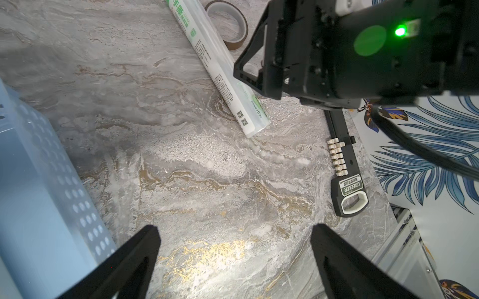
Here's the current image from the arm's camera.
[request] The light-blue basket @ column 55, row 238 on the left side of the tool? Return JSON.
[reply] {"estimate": true}
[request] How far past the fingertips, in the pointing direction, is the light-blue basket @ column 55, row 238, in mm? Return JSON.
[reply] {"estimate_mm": 57}
